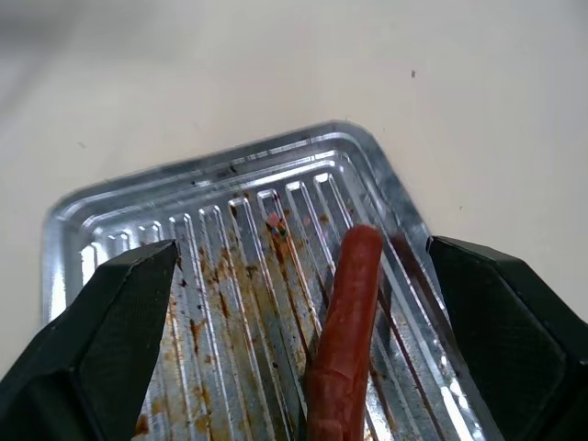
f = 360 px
The scene depth at the surface at <568, 418> is 0.056 m.
The scene depth at the sausage located at <344, 322> is 0.123 m.
The scene depth at the surface at <319, 405> is 0.112 m.
The scene depth at the surface at <405, 203> is 0.153 m.
